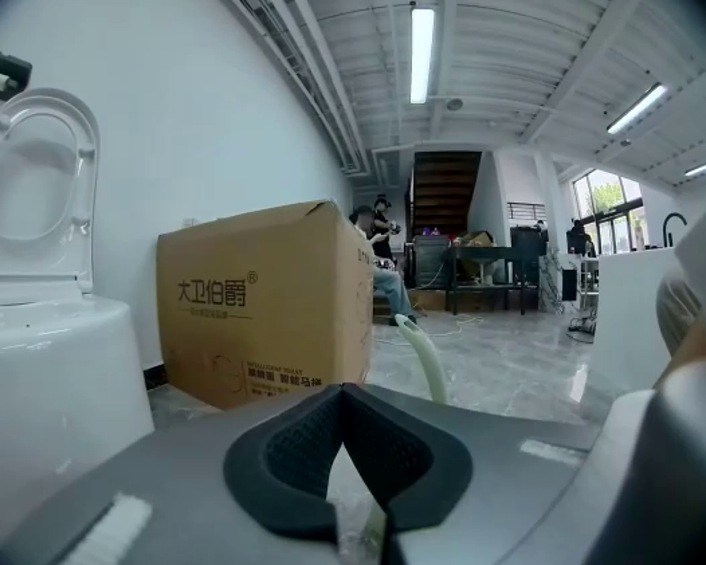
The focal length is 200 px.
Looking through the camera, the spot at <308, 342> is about 18.9 in away.
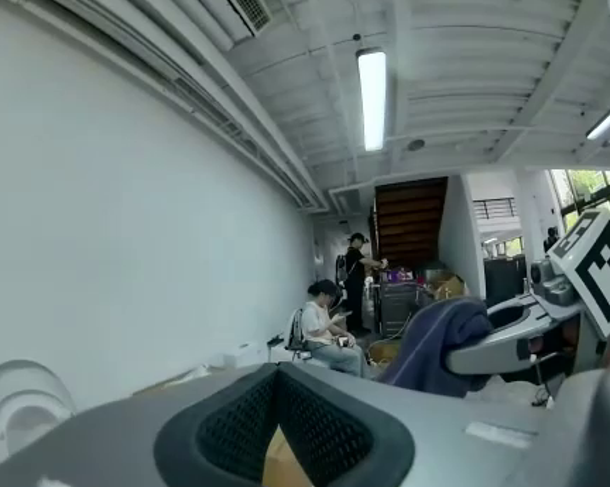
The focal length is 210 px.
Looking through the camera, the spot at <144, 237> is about 38.1 in away.
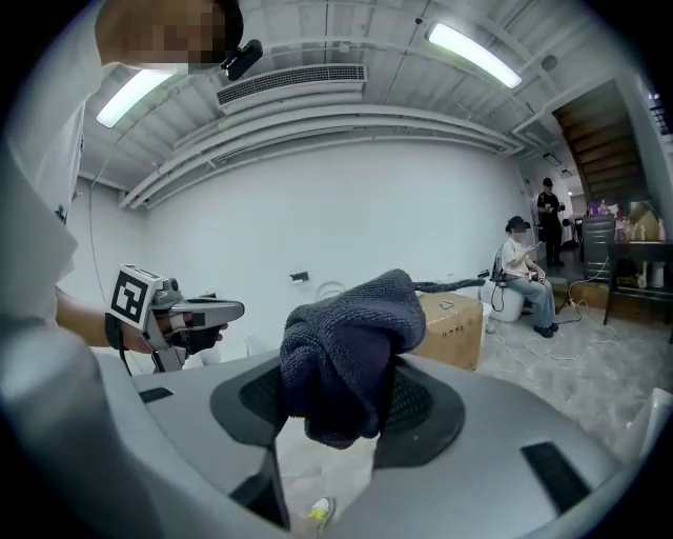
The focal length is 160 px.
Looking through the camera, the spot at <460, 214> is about 67.7 in away.
